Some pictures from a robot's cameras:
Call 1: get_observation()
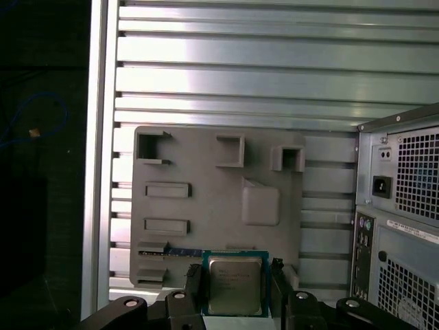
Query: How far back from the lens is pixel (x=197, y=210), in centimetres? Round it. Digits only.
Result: 35
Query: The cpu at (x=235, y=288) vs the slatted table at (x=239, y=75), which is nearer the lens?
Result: cpu
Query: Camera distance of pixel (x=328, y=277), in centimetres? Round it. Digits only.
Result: 35
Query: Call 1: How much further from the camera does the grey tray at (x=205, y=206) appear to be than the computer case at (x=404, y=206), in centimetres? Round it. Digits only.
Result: 8
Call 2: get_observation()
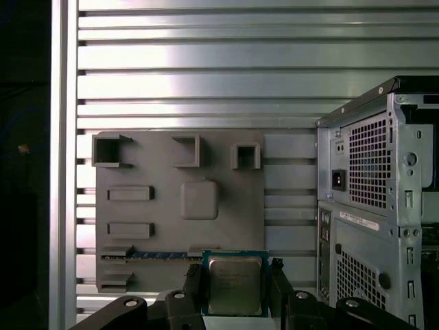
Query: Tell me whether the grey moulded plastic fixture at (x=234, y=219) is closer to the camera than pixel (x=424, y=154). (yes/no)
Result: no
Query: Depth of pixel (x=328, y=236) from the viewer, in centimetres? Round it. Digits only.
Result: 31
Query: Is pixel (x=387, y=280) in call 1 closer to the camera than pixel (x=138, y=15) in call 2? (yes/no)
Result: yes
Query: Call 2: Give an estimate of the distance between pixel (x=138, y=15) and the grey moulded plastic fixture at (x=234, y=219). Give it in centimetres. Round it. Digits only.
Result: 30
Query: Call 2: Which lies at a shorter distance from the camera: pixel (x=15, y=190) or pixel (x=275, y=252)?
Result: pixel (x=275, y=252)
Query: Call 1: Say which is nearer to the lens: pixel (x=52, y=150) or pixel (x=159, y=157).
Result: pixel (x=159, y=157)
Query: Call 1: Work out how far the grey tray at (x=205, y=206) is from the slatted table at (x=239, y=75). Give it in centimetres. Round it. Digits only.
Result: 18
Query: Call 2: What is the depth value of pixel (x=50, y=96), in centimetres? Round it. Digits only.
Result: 37
